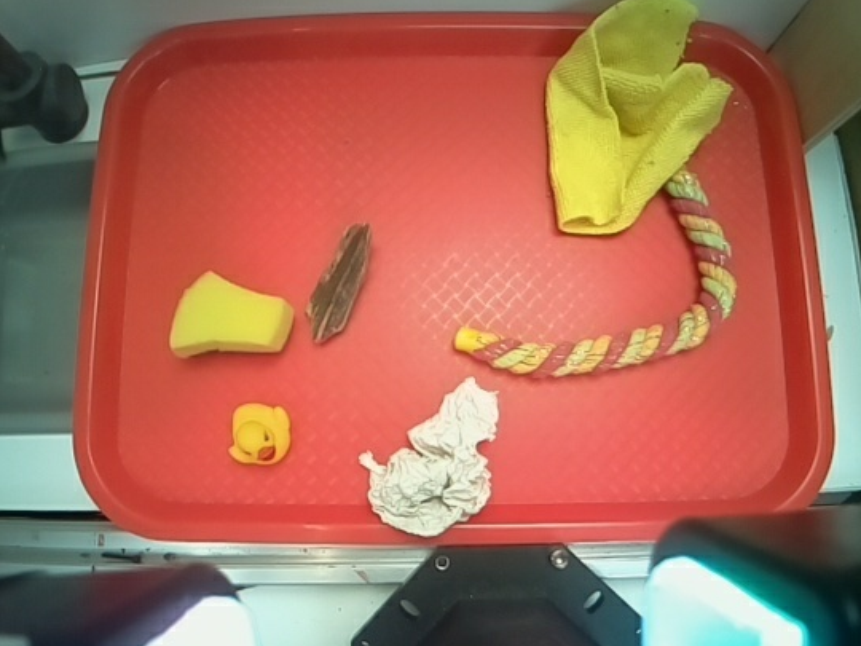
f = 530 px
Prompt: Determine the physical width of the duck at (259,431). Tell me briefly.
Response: Probably around 2.8 cm.

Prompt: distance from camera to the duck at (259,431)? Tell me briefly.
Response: Somewhere near 26.1 cm.

